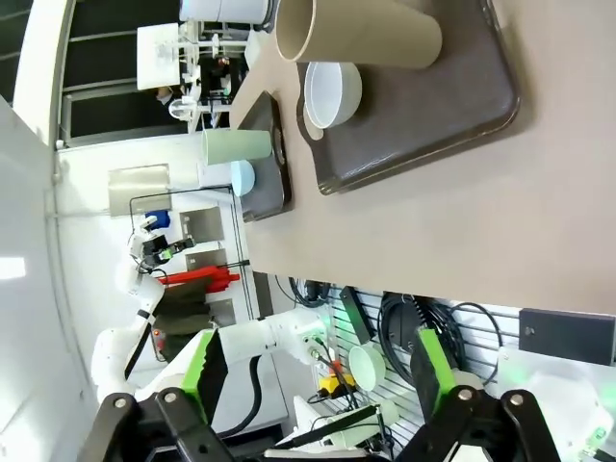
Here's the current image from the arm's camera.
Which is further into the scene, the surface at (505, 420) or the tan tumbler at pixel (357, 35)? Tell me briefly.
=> Probably the tan tumbler at pixel (357, 35).
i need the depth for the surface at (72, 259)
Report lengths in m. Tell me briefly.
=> About 3.49 meters from the camera.
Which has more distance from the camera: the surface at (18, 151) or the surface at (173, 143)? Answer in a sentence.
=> The surface at (173, 143) is farther.
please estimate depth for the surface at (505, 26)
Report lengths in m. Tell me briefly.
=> Around 0.24 meters.
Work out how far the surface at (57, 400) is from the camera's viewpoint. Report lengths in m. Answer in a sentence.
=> It's 2.44 meters away.
